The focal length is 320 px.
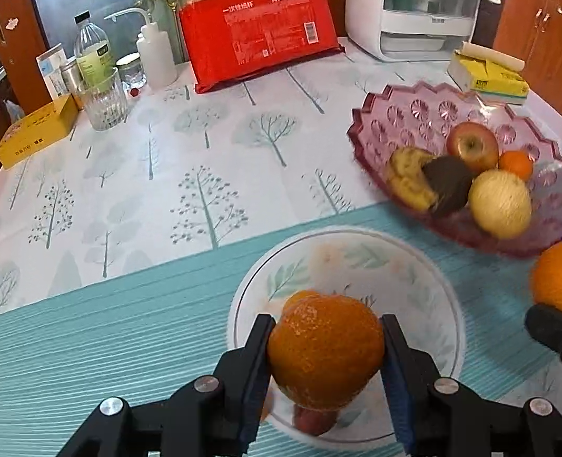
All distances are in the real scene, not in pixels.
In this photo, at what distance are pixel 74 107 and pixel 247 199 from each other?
486 mm

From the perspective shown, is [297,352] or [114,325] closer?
[297,352]

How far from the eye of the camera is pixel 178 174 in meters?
0.391

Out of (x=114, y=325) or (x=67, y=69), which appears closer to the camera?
(x=114, y=325)

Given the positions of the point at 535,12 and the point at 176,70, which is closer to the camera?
the point at 176,70

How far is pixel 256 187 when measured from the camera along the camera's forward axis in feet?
1.195

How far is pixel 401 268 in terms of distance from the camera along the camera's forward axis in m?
0.285

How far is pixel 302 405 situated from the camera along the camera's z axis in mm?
92

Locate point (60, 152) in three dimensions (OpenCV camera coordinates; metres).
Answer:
(-0.397, -0.137, 0.471)

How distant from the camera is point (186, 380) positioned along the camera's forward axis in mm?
239

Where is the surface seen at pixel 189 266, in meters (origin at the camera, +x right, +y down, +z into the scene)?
(-0.090, 0.037, 0.307)

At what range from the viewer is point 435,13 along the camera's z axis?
0.466 meters

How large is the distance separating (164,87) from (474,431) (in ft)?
2.147

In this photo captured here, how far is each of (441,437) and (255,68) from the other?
1.837ft

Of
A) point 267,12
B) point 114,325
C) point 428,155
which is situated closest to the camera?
point 114,325

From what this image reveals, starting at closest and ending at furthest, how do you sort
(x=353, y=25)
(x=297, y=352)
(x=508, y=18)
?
(x=297, y=352) < (x=353, y=25) < (x=508, y=18)

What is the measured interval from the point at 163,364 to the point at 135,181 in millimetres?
243

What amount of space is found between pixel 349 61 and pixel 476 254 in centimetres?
45.2

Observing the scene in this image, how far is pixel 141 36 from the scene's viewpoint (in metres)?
0.493

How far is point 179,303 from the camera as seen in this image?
0.283 meters

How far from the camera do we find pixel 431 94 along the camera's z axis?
1.208 ft

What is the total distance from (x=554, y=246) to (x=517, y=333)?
180 millimetres

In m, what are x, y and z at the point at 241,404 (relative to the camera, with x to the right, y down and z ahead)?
(-0.011, 0.044, 0.073)
